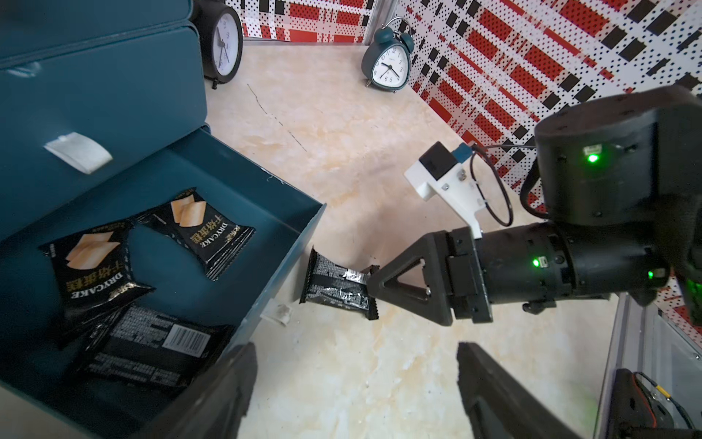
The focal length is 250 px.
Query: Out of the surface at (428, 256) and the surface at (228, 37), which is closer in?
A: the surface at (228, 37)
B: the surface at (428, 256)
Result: B
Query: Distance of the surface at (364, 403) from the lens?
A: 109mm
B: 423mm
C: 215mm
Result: C
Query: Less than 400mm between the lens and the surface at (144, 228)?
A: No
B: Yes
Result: B
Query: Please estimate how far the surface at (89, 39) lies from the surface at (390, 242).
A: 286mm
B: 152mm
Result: A
